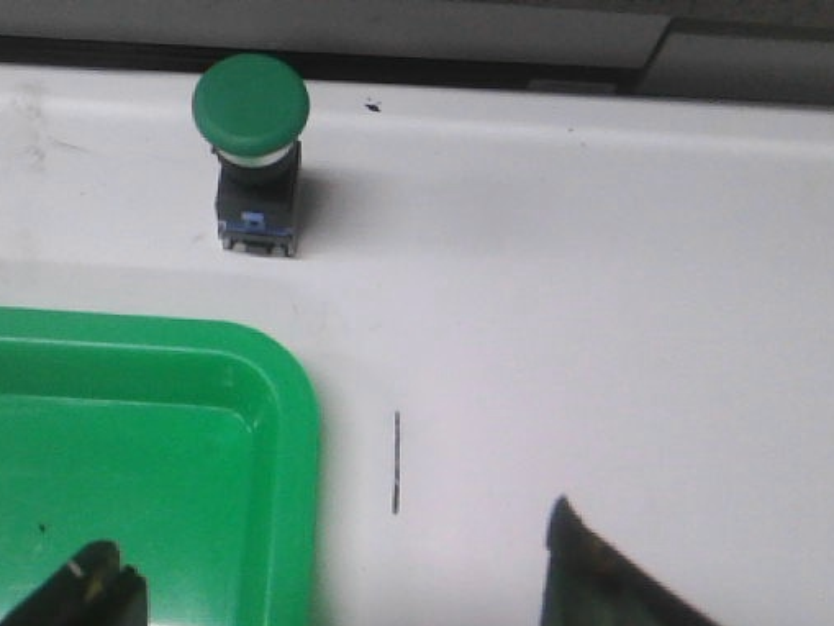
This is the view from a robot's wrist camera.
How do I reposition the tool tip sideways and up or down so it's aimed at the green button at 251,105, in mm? 28 millimeters left; 60 millimeters up.
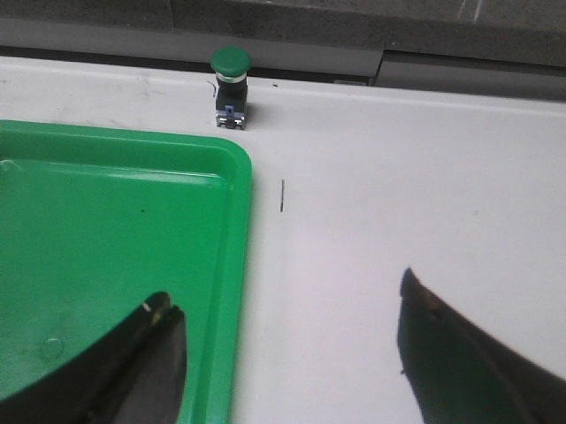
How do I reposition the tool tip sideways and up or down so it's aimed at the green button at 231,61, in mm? 51 millimeters left; 51 millimeters up.
